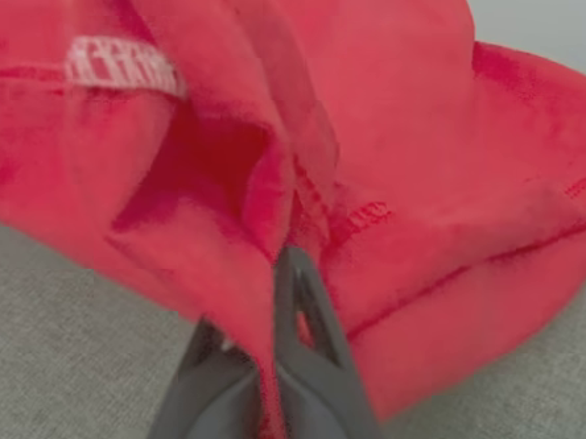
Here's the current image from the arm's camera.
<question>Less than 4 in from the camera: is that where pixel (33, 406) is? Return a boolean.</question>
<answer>False</answer>
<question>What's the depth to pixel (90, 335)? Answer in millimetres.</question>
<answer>216</answer>
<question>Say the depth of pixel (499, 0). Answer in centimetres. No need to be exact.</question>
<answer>53</answer>
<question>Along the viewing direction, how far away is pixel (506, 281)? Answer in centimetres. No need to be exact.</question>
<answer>21</answer>
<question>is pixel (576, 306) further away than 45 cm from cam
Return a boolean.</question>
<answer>False</answer>
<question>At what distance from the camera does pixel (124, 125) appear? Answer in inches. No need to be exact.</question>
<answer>4</answer>
